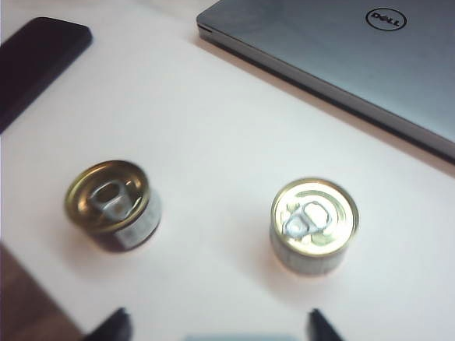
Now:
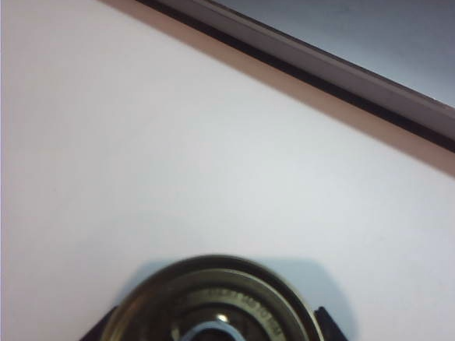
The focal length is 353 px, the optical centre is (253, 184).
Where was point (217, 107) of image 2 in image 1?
[300, 126]
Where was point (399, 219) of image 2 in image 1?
[394, 182]
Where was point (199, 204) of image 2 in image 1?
[294, 171]
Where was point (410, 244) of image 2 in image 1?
[399, 193]
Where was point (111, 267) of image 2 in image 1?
[253, 196]
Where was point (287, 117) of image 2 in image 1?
[337, 133]
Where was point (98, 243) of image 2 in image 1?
[246, 185]
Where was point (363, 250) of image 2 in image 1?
[375, 194]
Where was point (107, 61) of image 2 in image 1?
[239, 100]
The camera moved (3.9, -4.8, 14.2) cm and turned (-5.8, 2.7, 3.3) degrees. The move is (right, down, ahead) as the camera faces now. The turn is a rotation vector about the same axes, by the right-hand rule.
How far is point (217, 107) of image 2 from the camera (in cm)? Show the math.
Same point in image 1: (300, 126)
Lens distortion: small
Without the rotation = (300, 126) rotated by (5.8, -2.7, -3.3) degrees = (280, 87)
Parallax in x = 280 - 217 = 63 px
Pixels from centre = 280 - 253 = 27 px
Depth = (focal length * move right - pixels from centre * move ahead) / parallax = (353 * 3.9 - 27 * 14.2) / 63 = (1376.7 - 383.4) / 63 = 993.3 / 63 = 15.8 cm
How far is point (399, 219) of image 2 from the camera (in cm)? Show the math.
Same point in image 1: (394, 182)
Lens distortion: small
Without the rotation = (394, 182) rotated by (5.8, -2.7, -3.3) degrees = (375, 139)
Parallax in y = 139 - 219 = -80 px
Pixels from centre = 139 - 184 = -45 px
Depth = (focal length * move down - pixels from centre * move ahead) / parallax = (353 * (-4.8) - (-45) * 14.2) / (-80) = (-1694.4 - (-639)) / (-80) = -1055.4 / (-80) = 13.2 cm
